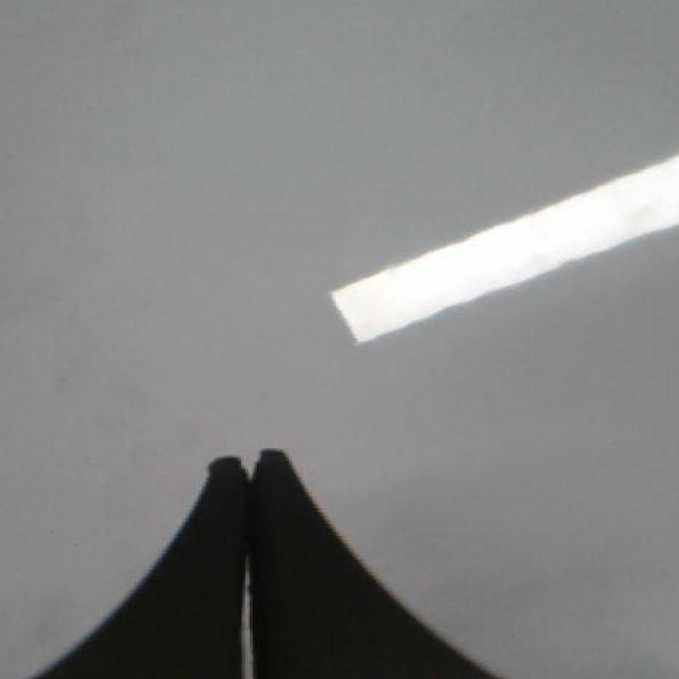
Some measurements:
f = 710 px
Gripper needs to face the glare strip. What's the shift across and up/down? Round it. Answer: To aim the arm at the glare strip, jog it 0.10 m to the right and 0.00 m up.
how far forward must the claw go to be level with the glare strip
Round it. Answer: The gripper's remaining advance to be level with the glare strip is 0.16 m.
